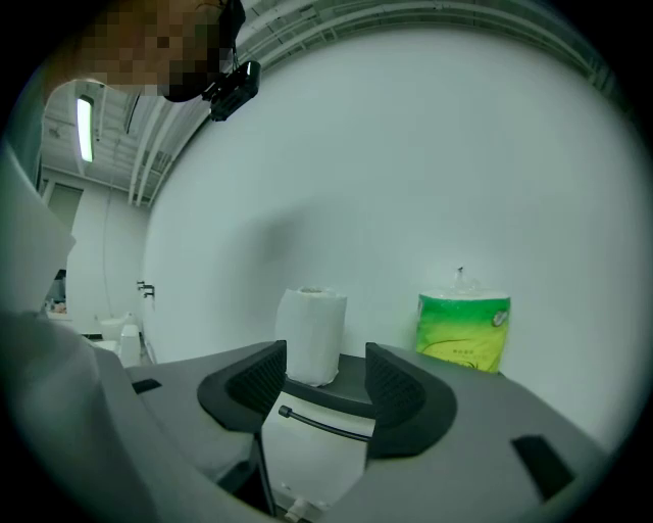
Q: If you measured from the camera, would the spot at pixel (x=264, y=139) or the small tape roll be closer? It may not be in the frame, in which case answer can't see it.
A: can't see it
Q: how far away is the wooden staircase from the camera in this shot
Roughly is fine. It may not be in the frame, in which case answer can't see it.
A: can't see it
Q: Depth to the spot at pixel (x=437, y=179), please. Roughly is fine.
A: 180 millimetres
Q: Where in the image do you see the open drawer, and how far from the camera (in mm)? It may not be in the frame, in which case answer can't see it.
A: can't see it
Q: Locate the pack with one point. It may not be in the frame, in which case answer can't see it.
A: (x=462, y=332)
